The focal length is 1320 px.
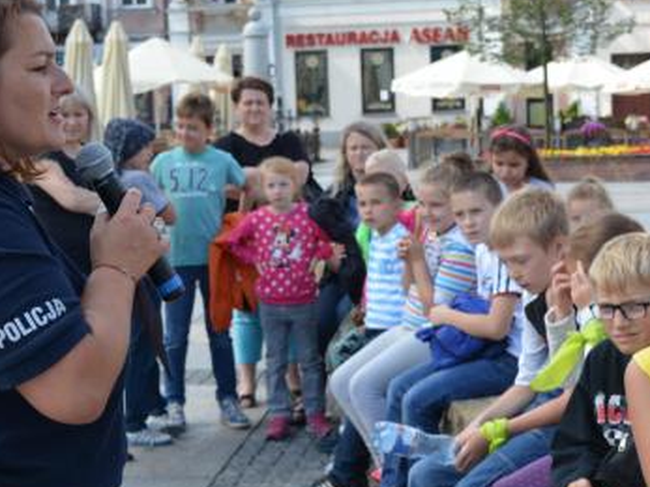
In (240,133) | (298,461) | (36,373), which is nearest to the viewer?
(36,373)

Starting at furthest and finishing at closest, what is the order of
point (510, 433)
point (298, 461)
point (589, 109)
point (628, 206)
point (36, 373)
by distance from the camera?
point (589, 109), point (628, 206), point (298, 461), point (510, 433), point (36, 373)

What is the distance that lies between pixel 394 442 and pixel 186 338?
2.59 metres

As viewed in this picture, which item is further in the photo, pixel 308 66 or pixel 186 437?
pixel 308 66

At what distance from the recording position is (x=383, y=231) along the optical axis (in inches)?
241

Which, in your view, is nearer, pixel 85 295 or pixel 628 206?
pixel 85 295

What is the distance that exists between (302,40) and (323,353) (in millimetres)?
36778

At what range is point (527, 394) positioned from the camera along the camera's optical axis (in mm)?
4271

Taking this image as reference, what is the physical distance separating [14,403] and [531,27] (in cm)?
2770

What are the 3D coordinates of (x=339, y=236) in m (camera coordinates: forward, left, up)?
(6.75, -0.08, 0.03)

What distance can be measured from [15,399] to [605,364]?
1.79 metres

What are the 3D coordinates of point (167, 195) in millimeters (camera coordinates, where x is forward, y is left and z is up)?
(7011, 833, 253)

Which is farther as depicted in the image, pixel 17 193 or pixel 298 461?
pixel 298 461

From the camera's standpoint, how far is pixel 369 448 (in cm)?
535

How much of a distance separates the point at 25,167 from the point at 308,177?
5.35m

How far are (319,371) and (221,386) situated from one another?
21.9 inches

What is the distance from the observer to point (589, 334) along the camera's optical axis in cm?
371

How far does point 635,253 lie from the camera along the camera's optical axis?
3.43m

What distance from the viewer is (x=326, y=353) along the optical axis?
657 centimetres

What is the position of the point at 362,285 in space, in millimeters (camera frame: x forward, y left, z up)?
(6742, -191, -215)

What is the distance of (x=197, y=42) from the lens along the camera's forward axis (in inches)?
1049

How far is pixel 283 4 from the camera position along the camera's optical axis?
42.9m

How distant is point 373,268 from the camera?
6.08 meters
